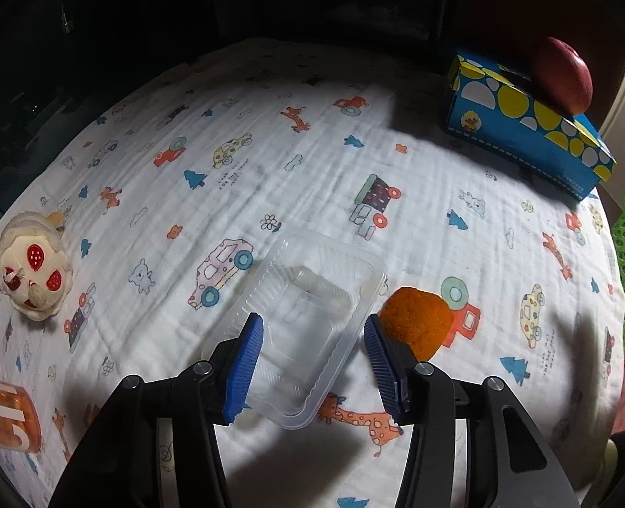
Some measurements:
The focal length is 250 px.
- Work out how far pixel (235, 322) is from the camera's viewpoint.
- about 0.135 meters
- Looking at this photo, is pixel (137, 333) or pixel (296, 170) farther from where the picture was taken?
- pixel (296, 170)
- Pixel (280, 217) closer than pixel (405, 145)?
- yes
